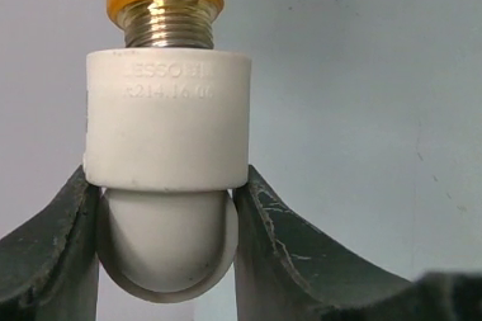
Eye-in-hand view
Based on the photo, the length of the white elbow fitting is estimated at 5.6 cm.
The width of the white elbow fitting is 3.5 cm.
